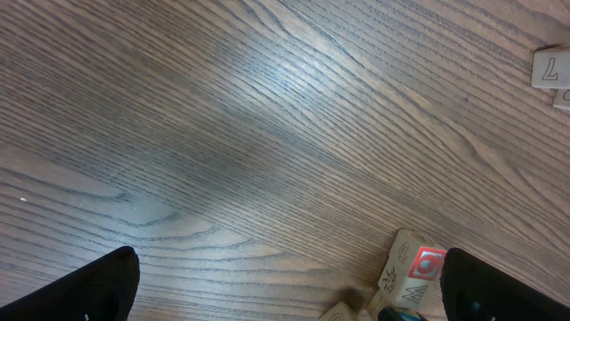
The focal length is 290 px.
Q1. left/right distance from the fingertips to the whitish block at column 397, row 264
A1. 3.9 in right

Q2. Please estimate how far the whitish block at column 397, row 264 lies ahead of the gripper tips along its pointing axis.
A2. 4.6 in

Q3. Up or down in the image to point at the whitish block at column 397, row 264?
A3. down

